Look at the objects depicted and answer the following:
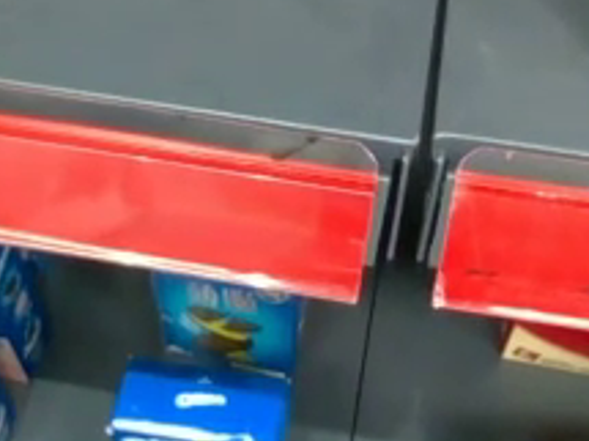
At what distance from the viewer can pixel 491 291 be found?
0.787 feet

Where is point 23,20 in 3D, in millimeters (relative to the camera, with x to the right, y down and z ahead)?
(-78, -57, 260)

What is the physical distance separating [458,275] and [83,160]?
0.345 feet

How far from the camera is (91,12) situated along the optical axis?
0.263 metres

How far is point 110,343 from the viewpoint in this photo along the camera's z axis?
0.620m

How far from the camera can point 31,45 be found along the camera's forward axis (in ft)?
0.834

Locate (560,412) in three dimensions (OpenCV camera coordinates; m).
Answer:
(0.180, 0.131, 0.609)

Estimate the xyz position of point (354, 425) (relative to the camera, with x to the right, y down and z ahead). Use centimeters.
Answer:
(4.0, 13.9, 60.1)

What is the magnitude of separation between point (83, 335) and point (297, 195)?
42.2 cm

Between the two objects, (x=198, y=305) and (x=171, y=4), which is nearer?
(x=171, y=4)

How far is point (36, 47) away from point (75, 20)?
14 millimetres

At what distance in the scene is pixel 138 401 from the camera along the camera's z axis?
0.478 m

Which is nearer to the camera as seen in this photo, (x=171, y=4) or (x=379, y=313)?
(x=171, y=4)

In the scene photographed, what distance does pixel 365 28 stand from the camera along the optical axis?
26.0 centimetres

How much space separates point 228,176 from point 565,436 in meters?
0.441

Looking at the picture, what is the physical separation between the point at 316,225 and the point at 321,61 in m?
0.047

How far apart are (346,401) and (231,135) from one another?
404mm

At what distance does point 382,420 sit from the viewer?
1.981 ft

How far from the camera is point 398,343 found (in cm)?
63.6

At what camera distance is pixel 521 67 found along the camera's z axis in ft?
0.822
